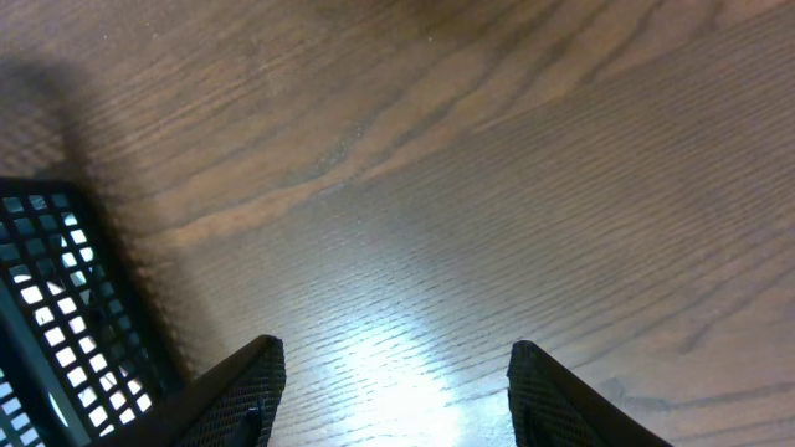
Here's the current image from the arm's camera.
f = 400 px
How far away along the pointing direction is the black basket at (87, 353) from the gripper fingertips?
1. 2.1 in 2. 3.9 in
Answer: 2
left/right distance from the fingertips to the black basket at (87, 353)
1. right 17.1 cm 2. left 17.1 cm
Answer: 2
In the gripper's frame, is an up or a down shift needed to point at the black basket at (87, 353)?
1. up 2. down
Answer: 2
